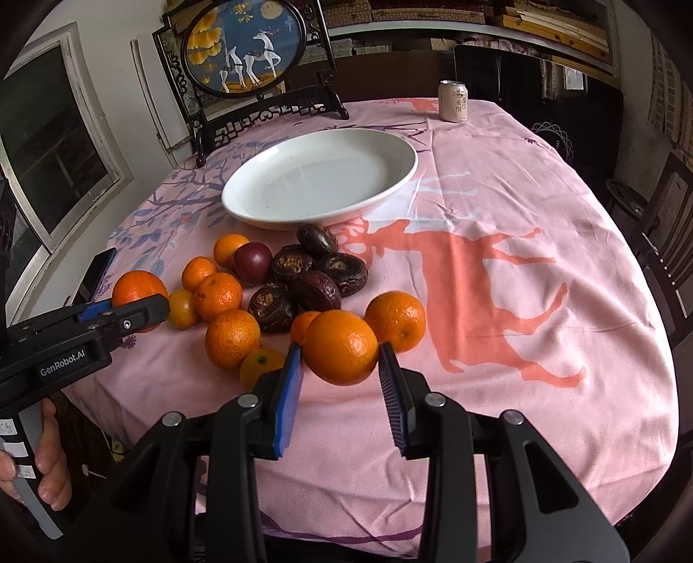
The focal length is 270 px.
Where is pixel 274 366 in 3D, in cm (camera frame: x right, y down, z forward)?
(-4.0, 4.9, 14.7)

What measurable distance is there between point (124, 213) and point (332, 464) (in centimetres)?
149.8

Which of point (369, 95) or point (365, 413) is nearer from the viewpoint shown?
point (365, 413)

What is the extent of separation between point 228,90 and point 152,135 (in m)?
1.066

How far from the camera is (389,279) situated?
0.218 metres

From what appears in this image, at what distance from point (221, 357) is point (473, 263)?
209mm

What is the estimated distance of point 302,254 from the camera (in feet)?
0.747

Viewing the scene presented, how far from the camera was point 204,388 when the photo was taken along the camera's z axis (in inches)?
6.85

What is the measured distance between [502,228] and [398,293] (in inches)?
5.98

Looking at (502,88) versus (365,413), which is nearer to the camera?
(365,413)

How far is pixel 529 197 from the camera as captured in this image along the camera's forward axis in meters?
0.251

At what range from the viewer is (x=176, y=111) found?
112.1 centimetres

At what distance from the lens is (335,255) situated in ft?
0.719

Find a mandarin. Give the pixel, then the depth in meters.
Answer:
(340, 347), 0.109 meters

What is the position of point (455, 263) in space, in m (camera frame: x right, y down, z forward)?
(0.096, -0.017, 0.214)

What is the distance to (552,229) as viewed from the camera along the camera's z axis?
0.214m

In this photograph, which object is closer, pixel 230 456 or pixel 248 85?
pixel 230 456

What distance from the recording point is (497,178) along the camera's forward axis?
0.286m
